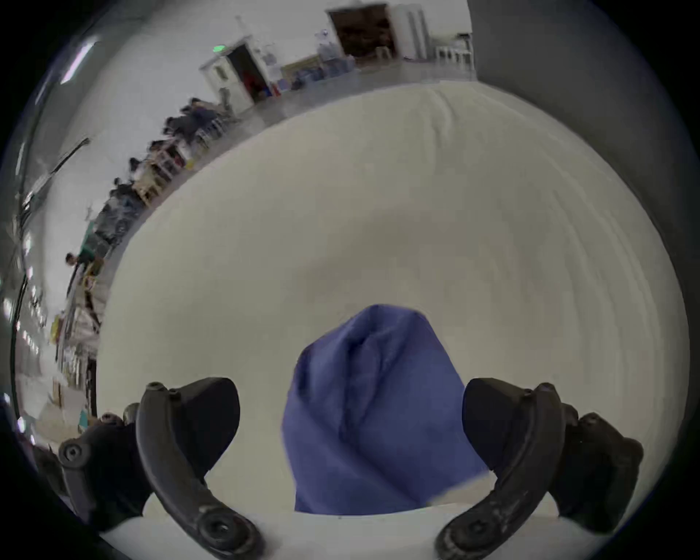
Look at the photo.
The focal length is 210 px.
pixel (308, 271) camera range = 9 inches.
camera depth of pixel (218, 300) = 10 inches.
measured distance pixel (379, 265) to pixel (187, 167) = 191 inches.
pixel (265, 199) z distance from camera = 13 inches.
